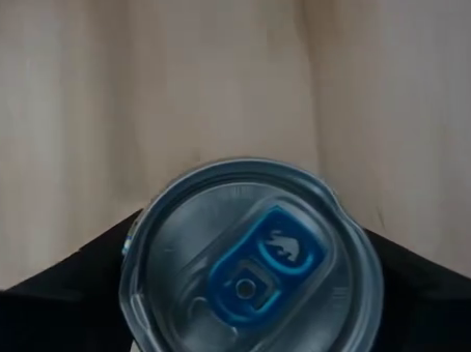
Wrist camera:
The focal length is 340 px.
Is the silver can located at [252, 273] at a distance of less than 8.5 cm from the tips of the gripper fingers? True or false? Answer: true
